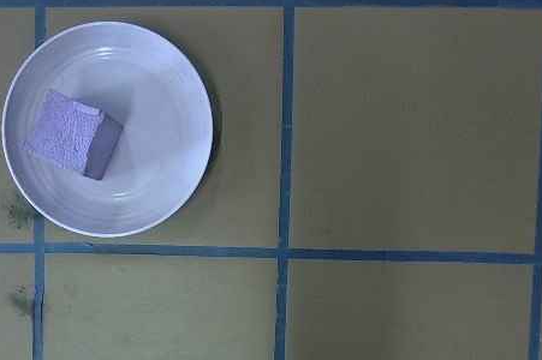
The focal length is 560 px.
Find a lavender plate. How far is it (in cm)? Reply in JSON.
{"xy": [171, 137], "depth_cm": 53.3}
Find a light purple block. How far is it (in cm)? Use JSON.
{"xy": [73, 135], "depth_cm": 47.7}
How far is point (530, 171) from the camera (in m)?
0.518
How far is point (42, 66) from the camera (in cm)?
52.2
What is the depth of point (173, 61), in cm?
51.5
